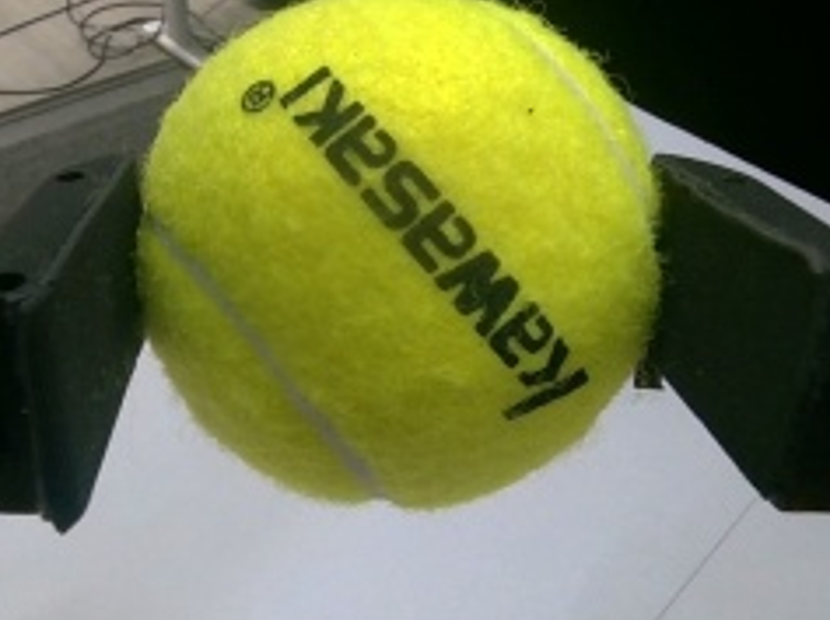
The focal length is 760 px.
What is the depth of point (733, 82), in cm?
117.1
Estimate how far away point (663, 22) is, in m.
1.259
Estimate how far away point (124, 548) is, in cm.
31.2
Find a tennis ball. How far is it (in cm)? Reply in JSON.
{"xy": [397, 260], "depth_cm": 8.8}
